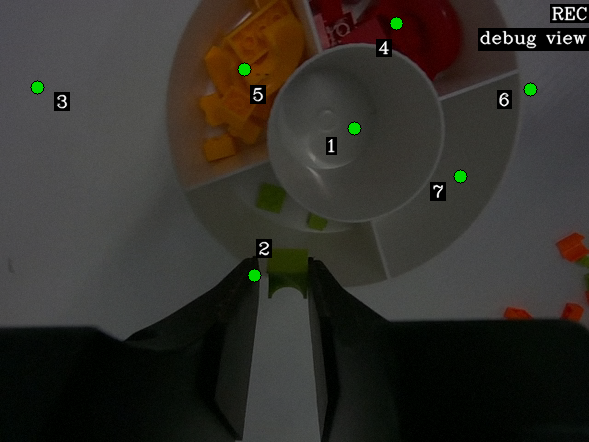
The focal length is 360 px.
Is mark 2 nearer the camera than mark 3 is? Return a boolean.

True

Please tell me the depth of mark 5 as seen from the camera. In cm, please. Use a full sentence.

The picture puts mark 5 at a depth of 18.0 centimetres.

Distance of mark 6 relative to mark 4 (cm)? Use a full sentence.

The direct distance between mark 4 and mark 6 works out to 12.2 centimetres.

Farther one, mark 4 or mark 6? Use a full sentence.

Seen from the camera, of mark 4 and mark 6 the further one is mark 6.

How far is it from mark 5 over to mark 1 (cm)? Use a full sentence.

Measured in 3D, the distance from mark 5 to mark 1 is 7.1 centimetres.

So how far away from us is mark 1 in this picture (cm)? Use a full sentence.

Mark 1 is at a depth of 14.7 centimetres.

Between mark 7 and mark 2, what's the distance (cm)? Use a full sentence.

Measured in 3D, the distance from mark 7 to mark 2 is 11.7 centimetres.

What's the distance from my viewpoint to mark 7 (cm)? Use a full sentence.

Along the camera's viewing axis, mark 7 is 18.2 centimetres out.

